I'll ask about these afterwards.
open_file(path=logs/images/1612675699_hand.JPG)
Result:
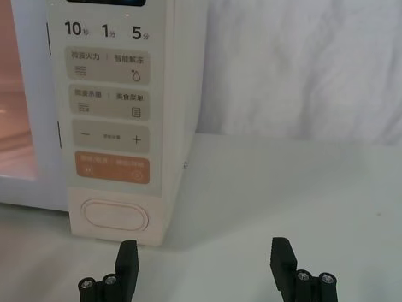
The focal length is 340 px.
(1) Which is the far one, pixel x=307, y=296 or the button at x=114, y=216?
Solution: The button at x=114, y=216
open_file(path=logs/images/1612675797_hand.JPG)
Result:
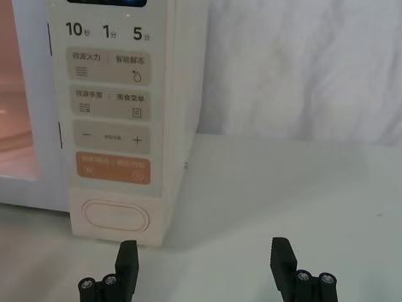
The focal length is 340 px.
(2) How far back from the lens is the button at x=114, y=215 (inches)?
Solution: About 11.0in
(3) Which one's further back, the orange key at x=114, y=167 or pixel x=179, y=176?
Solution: Pixel x=179, y=176
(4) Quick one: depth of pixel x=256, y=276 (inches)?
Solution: About 11.5in
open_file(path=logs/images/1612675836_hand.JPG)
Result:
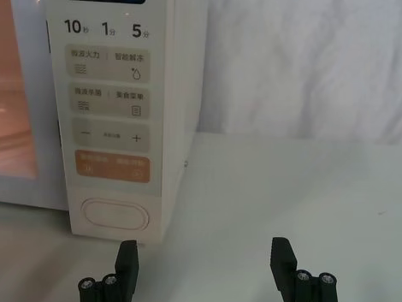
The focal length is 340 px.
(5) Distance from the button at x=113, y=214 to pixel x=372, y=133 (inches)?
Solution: About 19.9in
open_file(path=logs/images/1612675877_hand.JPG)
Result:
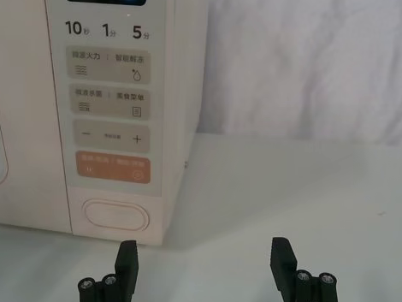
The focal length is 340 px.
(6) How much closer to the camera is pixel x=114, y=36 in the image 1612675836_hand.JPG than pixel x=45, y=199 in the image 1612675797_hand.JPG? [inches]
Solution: 3.9in
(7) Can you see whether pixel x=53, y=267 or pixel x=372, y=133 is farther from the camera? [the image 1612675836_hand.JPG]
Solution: Pixel x=372, y=133
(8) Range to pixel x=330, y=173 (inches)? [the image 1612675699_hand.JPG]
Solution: About 18.0in
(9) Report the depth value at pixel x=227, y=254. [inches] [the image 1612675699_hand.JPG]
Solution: About 12.2in
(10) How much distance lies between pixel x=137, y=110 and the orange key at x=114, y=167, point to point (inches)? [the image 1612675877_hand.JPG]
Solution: About 2.0in
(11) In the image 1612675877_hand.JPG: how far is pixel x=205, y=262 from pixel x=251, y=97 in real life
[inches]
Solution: About 14.0in
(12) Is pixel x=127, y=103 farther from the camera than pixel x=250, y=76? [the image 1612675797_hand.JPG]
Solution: No
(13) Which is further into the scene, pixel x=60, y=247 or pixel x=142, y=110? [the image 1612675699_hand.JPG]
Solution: Pixel x=60, y=247
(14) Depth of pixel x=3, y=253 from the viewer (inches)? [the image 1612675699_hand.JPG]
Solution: About 11.2in
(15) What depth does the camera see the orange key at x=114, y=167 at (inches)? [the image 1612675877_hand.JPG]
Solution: About 10.1in
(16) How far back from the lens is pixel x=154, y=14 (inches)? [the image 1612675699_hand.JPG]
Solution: About 8.1in
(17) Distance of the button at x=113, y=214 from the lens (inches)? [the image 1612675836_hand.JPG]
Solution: About 11.0in
